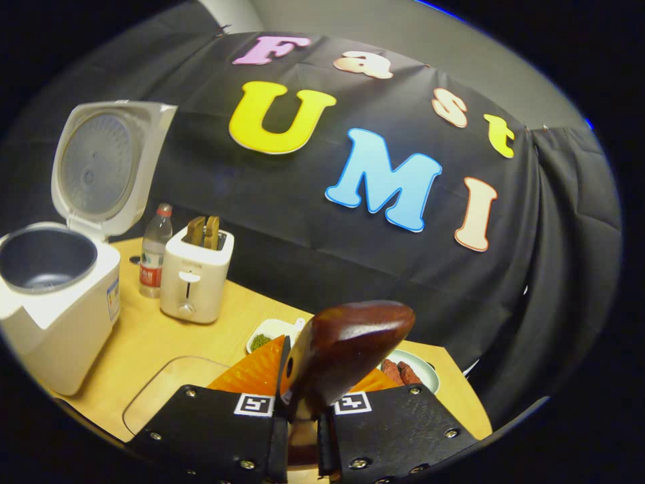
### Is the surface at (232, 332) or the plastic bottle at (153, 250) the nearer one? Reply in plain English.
Between the surface at (232, 332) and the plastic bottle at (153, 250), the one that comes first in depth is the plastic bottle at (153, 250).

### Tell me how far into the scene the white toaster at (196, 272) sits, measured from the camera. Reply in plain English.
From the lens, the white toaster at (196, 272) is about 30.3 cm away.

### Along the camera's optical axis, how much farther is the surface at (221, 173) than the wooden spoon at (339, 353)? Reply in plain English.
The surface at (221, 173) is more remote from the camera than the wooden spoon at (339, 353) by 54.6 cm.

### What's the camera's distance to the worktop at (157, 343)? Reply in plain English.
From where the picture was taken, the worktop at (157, 343) is about 24.0 cm away.

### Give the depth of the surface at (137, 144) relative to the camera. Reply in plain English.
The distance between the camera and the surface at (137, 144) comes out to 17.5 cm.

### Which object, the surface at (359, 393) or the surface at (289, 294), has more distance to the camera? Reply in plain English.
Of the surface at (359, 393) and the surface at (289, 294), the camera is farther from the surface at (289, 294).

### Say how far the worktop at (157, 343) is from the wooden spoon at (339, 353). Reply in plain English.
A string stretched from the worktop at (157, 343) to the wooden spoon at (339, 353) would measure 36.9 cm.

